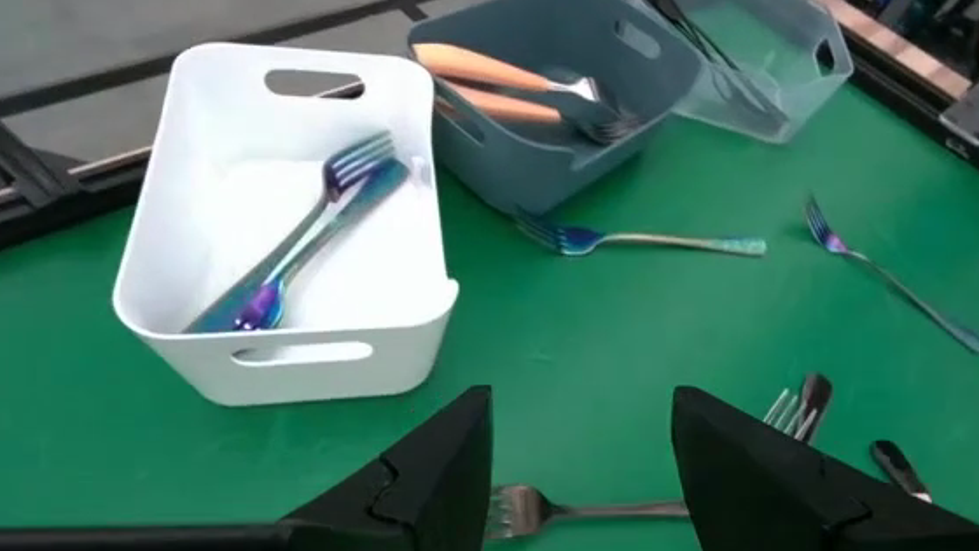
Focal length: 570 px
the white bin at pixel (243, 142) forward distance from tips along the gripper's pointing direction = 27.2 cm
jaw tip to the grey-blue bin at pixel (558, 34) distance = 44.0 cm
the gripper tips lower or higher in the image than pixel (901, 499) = higher
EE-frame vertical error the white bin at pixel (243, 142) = 3.6 cm up
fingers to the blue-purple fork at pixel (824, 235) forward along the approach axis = 36.5 cm
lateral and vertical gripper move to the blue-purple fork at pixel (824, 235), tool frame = 23.0 cm right / 4.3 cm down
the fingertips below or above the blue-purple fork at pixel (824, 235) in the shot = below
